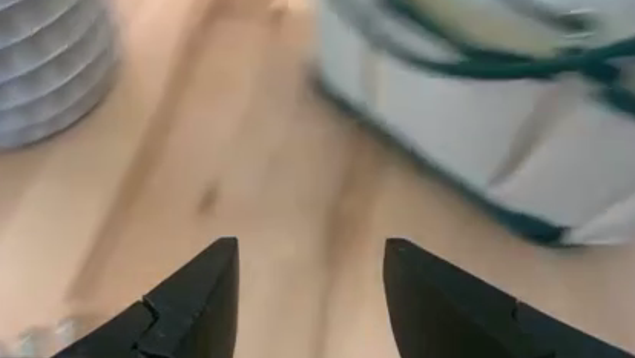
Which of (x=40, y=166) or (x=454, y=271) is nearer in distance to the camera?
(x=454, y=271)

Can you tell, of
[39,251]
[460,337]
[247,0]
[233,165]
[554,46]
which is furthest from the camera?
[247,0]

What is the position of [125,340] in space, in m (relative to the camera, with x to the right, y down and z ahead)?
(-0.024, 0.020, 0.061)

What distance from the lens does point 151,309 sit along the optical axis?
0.069 m

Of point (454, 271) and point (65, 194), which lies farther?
point (65, 194)

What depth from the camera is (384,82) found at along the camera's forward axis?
0.231 metres

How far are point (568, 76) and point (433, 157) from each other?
85mm

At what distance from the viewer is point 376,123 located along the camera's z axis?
0.888 ft

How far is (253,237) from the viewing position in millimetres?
245

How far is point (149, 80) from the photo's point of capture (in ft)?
0.956

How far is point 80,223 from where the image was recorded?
0.237m

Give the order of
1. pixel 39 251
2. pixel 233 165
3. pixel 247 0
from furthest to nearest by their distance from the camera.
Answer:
pixel 247 0 → pixel 233 165 → pixel 39 251

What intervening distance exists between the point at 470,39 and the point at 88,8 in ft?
0.582

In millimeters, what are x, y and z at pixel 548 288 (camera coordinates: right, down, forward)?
(109, 52, 249)

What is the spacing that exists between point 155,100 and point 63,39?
0.069 meters

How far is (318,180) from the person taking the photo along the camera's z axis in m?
0.267

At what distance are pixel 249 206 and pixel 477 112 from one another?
118mm

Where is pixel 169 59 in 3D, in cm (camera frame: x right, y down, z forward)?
(-9.3, -7.5, 30.2)

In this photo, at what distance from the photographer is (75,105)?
0.254 meters

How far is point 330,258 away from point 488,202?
0.272ft

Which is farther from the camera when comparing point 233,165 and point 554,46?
point 233,165

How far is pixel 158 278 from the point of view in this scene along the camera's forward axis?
228 mm

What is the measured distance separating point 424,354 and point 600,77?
126mm
